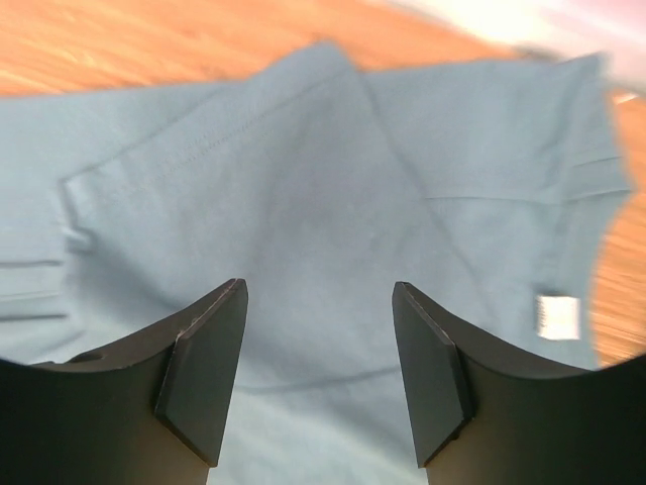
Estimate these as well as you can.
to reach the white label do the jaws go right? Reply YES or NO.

YES

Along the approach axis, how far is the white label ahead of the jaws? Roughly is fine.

~42 millimeters

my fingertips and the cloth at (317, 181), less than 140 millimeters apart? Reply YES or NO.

YES

